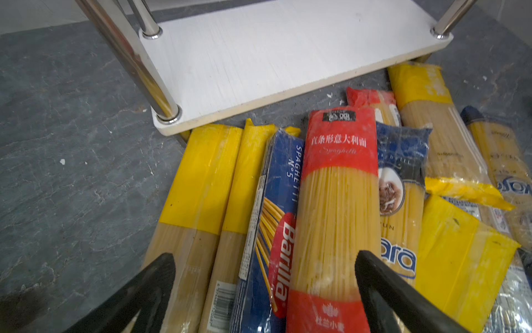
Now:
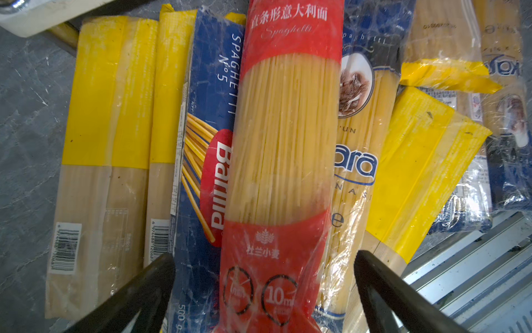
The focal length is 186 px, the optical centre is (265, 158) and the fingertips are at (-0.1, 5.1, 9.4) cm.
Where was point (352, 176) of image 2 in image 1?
[395, 268]
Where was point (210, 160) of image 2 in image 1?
[278, 236]
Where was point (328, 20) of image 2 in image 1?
[367, 147]
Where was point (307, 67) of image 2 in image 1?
[355, 177]
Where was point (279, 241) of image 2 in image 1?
[343, 315]
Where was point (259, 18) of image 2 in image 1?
[317, 139]
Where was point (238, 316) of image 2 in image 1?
out of view
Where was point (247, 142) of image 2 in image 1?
[312, 227]
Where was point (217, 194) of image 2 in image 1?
[281, 266]
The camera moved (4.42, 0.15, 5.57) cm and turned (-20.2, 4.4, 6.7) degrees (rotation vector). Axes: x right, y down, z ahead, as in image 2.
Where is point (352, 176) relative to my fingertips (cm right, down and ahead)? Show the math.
Match in image 1: (395, 268)
Lens distortion: small
Corrected for the turn = (395, 268) rotated by (20.2, -4.4, -6.7) degrees = (368, 177)
Shift in x = 368 - 352 = 16 px
Pixels from centre = 368 - 265 = 103 px
Depth = (focal length * move right - pixels from centre * move ahead) / shift = (186 * 4.42 - 103 * 5.57) / 16 = (822.12 - 573.71) / 16 = 248.41 / 16 = 15.5 cm
Right of the camera = (x - centre x) * depth / focal length = (352 - 265) * 15.5 / 186 = 7.2 cm
Down from the camera = (y - centre y) * depth / focal length = (176 - 158) * 15.5 / 186 = 1.5 cm
From the fingertips = (right, down, depth) - fingertips = (7.2, 1.5, 15.5) - (-0.1, 5.1, 9.4) = (7.3, -3.6, 6.1) cm
Between the fingers? no
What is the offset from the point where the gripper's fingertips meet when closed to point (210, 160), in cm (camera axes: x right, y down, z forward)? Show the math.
Match in image 1: (278, 236)
Lens distortion: small
Corrected for the turn = (278, 236) rotated by (20.2, -4.4, -6.7) degrees = (268, 165)
Shift in x = 268 - 210 = 58 px
Pixels from centre = 268 - 265 = 3 px
Depth = (focal length * move right - pixels from centre * move ahead) / shift = (186 * 4.42 - 3 * 5.57) / 58 = (822.12 - 16.71) / 58 = 805.41 / 58 = 13.9 cm
Right of the camera = (x - centre x) * depth / focal length = (210 - 265) * 13.9 / 186 = -4.1 cm
Down from the camera = (y - centre y) * depth / focal length = (160 - 158) * 13.9 / 186 = 0.1 cm
From the fingertips = (right, down, depth) - fingertips = (-4.1, 0.1, 13.9) - (-0.1, 5.1, 9.4) = (-4.0, -5.0, 4.5) cm
Between the fingers? no
